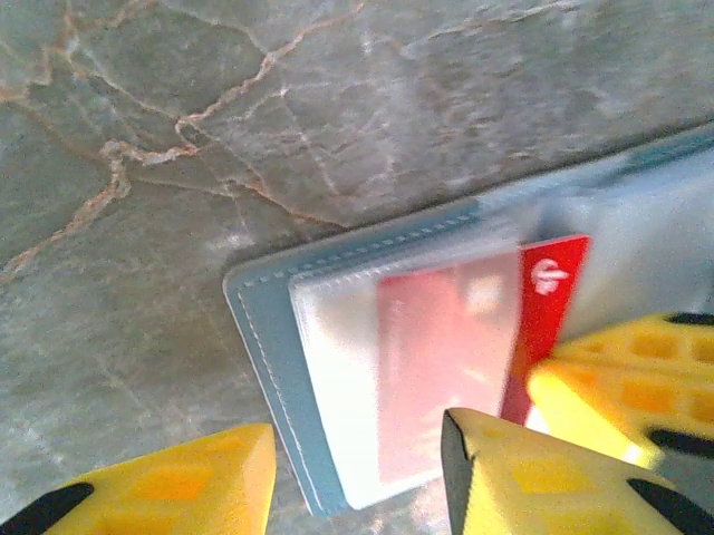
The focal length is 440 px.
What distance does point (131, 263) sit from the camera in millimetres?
82

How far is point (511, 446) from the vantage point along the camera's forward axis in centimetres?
7.3

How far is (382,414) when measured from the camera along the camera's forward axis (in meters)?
0.12

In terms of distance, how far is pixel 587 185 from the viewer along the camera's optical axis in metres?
0.11

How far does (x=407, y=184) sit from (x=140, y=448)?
3.62 inches

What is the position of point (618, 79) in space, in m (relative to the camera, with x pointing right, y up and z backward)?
(0.060, 0.042, -0.097)

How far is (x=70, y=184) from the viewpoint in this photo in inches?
2.81

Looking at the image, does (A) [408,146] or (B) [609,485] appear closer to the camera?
(B) [609,485]

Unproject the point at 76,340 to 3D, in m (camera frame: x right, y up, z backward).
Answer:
(-0.055, -0.014, -0.087)

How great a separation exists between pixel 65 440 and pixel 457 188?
10.7 cm

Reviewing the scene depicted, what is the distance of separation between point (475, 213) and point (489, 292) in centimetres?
1.9

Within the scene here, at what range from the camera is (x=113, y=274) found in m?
0.08

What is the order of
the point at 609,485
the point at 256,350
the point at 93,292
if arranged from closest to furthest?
the point at 609,485 < the point at 93,292 < the point at 256,350

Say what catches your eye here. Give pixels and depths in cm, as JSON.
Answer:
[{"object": "card holder", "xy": [263, 323], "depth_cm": 10.1}]

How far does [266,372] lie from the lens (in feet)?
0.36

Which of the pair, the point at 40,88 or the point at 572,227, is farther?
the point at 572,227

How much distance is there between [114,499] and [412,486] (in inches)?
4.36

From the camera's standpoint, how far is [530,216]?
105mm
